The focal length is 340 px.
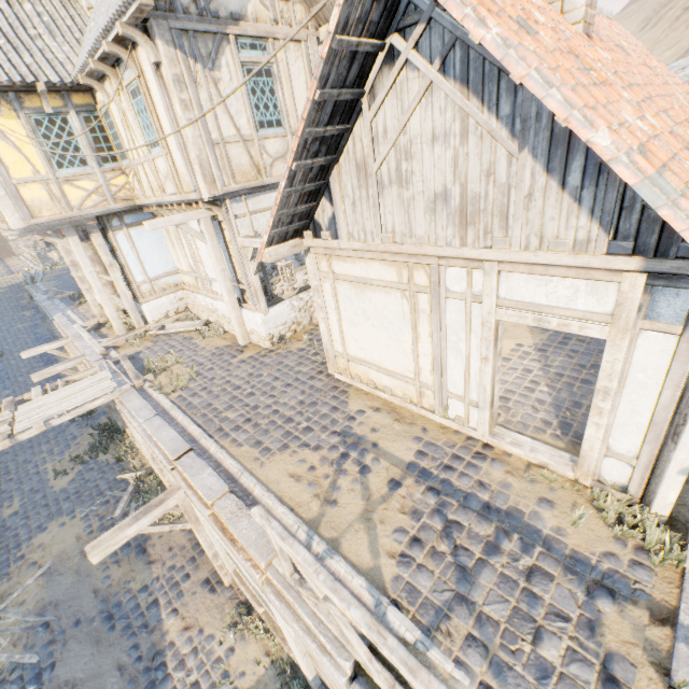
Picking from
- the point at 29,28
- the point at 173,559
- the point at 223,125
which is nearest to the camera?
the point at 223,125

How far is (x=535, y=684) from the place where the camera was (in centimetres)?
308

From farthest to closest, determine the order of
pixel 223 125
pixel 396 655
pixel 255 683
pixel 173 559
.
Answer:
pixel 173 559, pixel 223 125, pixel 255 683, pixel 396 655

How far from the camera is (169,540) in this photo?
8.56 m

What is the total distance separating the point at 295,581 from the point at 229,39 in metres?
9.80

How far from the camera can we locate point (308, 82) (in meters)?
8.65

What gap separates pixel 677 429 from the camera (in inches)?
139

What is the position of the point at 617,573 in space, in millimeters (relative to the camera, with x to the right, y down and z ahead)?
(2941, 2466, 3713)

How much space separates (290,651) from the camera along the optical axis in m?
5.96

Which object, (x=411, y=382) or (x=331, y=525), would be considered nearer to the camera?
(x=331, y=525)

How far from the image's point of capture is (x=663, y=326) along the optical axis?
10.9ft

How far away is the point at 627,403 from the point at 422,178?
353cm

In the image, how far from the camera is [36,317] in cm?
2189

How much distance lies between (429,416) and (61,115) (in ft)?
38.5

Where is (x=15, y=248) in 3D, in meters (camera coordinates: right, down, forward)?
(-37.95, -11.12, 39.75)

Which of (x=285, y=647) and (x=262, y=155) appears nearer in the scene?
(x=285, y=647)

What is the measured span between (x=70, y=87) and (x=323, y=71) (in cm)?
936

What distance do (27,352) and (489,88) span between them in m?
15.3

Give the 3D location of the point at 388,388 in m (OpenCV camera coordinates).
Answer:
(0.85, 0.85, 6.72)

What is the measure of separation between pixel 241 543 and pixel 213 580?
167 inches

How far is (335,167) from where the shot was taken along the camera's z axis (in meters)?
5.07

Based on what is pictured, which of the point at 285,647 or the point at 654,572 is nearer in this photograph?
the point at 654,572

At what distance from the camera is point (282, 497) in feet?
17.1
